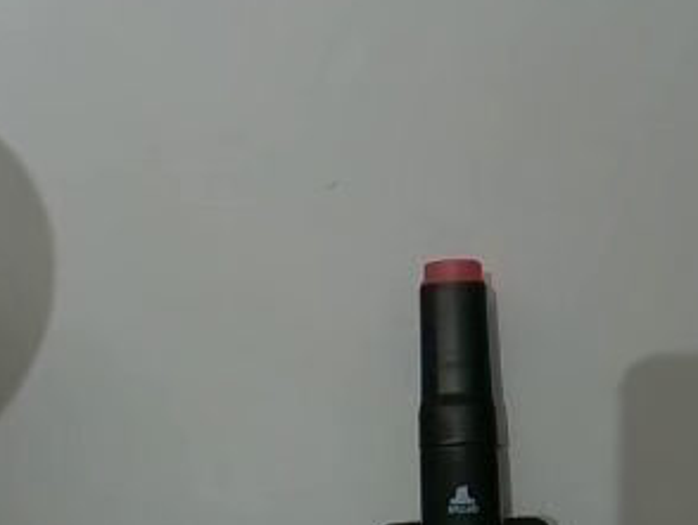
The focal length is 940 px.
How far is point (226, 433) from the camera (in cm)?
19.1
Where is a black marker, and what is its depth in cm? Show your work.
Position in the image: (459, 421)
Edge pixels: (423, 500), (499, 497)
Apparent size = sqrt((499 - 423)**2 + (500 - 497)**2) = 76 px
Real size ~ 1.2 cm
Depth = focal length * real size / apparent size = 940 * 1.2 / 76 = 14.8 cm
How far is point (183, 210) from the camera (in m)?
0.206
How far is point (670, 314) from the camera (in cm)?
19.3
